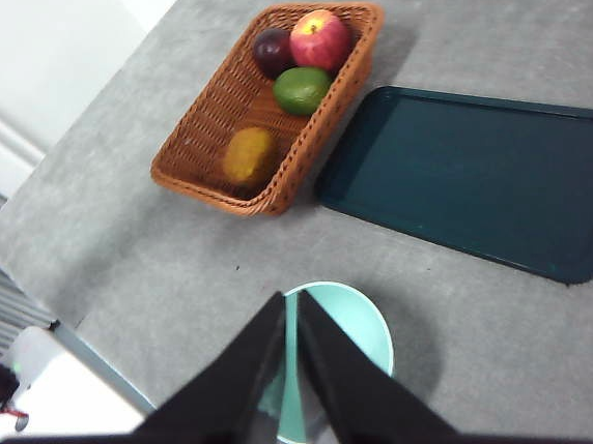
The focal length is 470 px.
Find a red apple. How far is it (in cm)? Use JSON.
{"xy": [320, 40], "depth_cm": 52.3}
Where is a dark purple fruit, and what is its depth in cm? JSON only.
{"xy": [273, 55], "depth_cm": 56.8}
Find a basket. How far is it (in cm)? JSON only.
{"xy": [235, 101], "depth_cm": 60.5}
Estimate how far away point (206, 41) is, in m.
0.77
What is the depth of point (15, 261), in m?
0.67
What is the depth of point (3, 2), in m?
1.27
